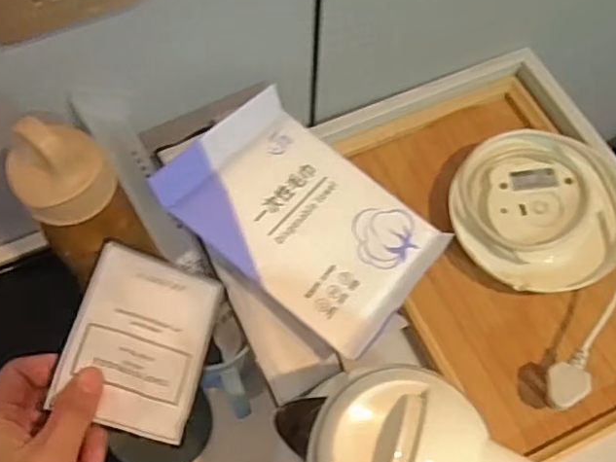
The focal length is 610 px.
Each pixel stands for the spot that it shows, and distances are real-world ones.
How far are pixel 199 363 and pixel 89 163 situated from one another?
0.461 ft

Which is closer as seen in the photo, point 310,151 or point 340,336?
point 340,336

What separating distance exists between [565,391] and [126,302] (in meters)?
0.334

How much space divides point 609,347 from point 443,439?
0.268 m

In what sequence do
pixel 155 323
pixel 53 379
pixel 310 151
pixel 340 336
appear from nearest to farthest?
1. pixel 53 379
2. pixel 155 323
3. pixel 340 336
4. pixel 310 151

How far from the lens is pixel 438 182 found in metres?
0.594

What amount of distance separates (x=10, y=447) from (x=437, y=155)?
1.479 ft

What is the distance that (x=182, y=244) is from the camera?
0.437m

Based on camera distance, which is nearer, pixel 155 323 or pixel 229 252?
pixel 155 323

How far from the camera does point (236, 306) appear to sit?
0.438 meters

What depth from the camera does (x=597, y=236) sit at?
528mm

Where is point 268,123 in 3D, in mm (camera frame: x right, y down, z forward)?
(-32, -85, 487)

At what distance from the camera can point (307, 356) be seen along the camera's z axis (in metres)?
0.441

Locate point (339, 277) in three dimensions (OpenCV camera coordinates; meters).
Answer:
(0.022, 0.034, 0.438)

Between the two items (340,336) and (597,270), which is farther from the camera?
(597,270)

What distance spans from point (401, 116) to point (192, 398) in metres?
0.377

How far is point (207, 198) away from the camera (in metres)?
0.449

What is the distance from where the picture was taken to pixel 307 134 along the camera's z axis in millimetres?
492

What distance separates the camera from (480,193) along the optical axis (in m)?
0.549

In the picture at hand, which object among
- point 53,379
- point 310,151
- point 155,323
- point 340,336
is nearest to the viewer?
point 53,379

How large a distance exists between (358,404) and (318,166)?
215 millimetres

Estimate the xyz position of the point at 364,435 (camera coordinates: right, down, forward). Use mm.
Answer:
(30, 108, 315)

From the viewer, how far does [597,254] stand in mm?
522
